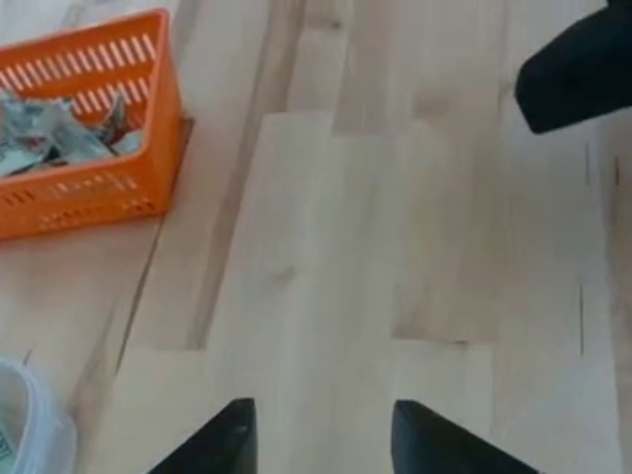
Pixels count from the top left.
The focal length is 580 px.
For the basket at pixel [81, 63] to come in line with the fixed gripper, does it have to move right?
yes
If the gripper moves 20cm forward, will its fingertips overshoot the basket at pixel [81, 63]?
no
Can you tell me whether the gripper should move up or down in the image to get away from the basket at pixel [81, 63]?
down
